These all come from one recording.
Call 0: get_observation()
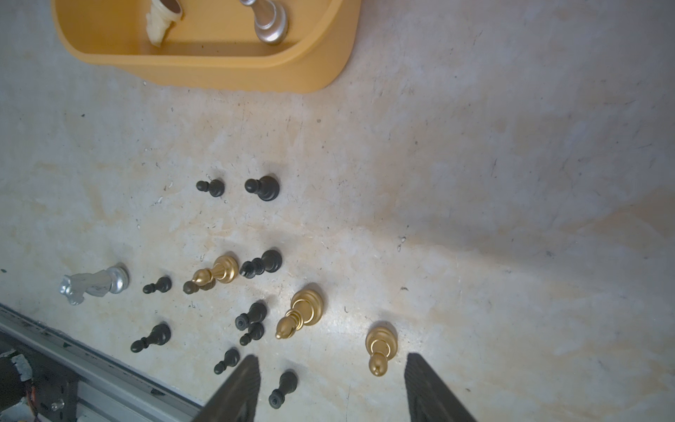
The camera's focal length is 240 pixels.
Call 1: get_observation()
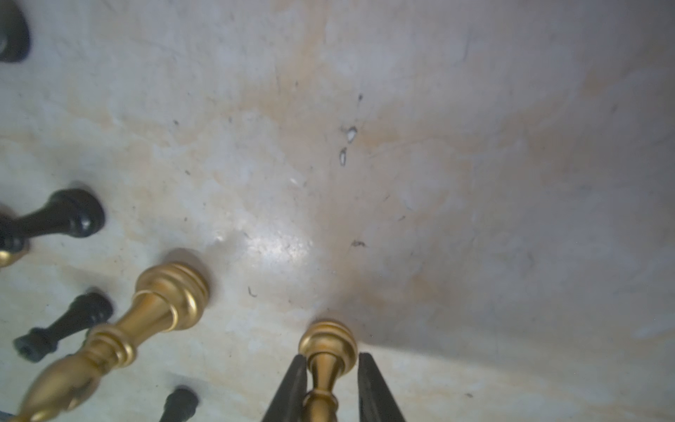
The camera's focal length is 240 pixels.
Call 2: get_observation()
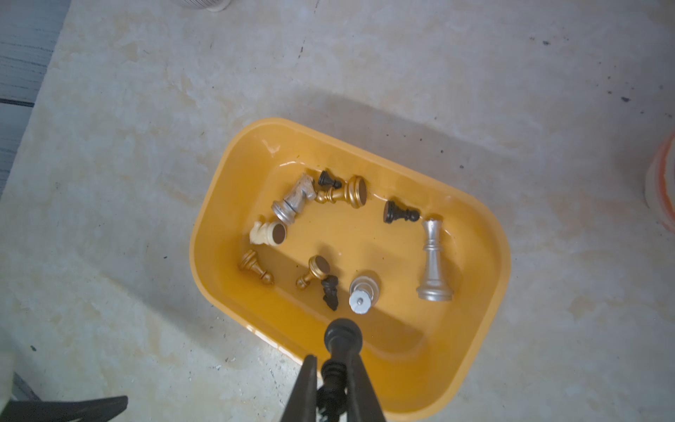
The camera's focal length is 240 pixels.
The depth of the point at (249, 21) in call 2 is 297 millimetres.
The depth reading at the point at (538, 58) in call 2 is 221 millimetres.
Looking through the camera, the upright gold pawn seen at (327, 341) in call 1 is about 95 millimetres away.
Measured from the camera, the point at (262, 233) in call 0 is 222 millimetres away.
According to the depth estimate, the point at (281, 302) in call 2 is 242 millimetres from the camera.
